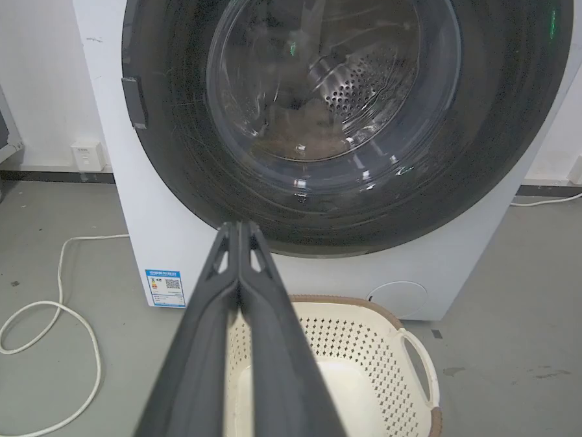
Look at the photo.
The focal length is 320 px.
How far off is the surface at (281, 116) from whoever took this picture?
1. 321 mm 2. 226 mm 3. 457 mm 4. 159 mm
3
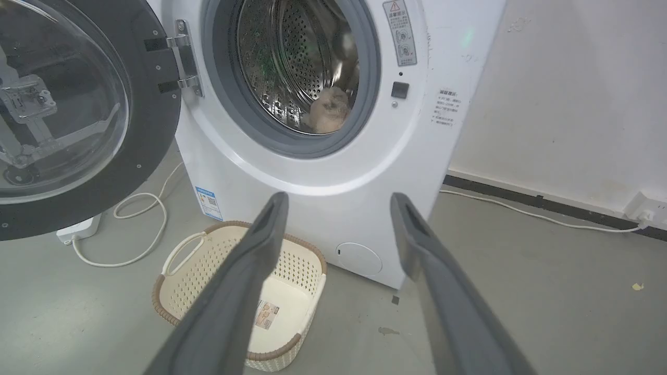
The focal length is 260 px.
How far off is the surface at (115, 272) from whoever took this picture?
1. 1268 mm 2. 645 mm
2
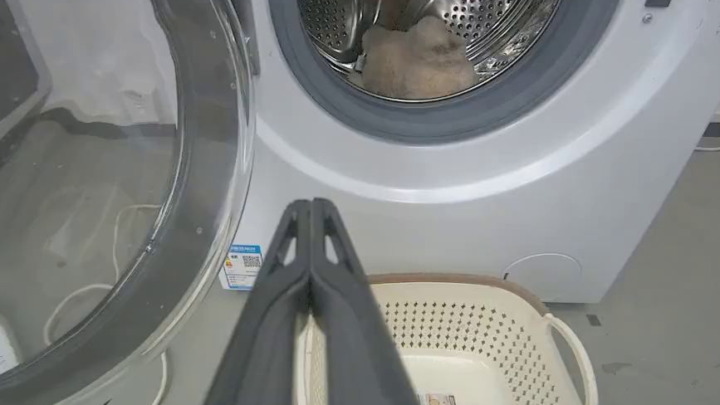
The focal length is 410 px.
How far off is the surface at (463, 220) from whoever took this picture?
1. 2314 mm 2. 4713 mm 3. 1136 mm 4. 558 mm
4
